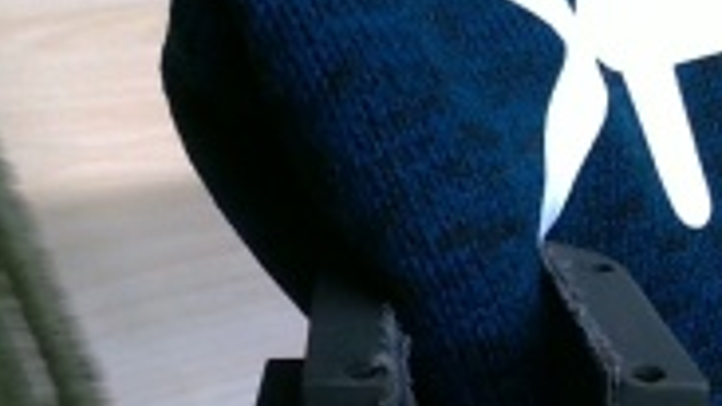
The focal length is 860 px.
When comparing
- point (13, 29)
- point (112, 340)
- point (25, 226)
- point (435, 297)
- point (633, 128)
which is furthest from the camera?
point (13, 29)

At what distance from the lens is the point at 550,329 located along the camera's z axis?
0.092m

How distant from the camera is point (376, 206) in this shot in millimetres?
90

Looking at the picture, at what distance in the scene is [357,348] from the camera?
8.2 centimetres

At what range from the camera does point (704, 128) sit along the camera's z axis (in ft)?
0.408

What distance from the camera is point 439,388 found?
0.296 ft

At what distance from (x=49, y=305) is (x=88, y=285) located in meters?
0.144

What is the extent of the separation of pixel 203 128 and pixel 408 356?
0.039 m

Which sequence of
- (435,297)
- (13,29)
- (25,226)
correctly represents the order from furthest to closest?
(13,29) > (25,226) > (435,297)

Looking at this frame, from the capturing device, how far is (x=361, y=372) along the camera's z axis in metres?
0.078

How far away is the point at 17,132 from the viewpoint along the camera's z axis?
0.349 metres

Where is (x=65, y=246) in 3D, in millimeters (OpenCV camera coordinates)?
(-111, 17, 326)

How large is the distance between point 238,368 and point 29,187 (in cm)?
10.7

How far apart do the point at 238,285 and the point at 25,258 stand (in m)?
0.164

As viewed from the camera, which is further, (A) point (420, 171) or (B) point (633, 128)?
(B) point (633, 128)

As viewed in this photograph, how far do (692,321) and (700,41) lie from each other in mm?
43

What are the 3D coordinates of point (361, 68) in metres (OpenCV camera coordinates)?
(0.000, -0.014, 0.092)

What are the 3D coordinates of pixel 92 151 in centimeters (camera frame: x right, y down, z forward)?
(-11.0, -2.0, 35.8)

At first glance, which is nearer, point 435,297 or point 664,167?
point 435,297

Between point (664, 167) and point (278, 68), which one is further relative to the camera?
point (664, 167)

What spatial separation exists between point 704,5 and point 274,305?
9.64 inches

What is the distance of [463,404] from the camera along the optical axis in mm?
89

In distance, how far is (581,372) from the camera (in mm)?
81
